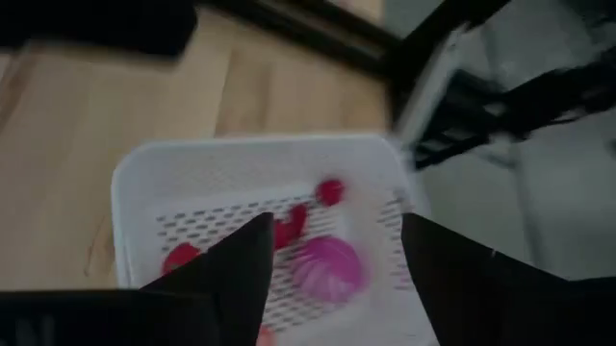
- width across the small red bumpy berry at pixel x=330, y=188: 2.4 cm
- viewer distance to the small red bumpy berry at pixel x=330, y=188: 26.9 cm
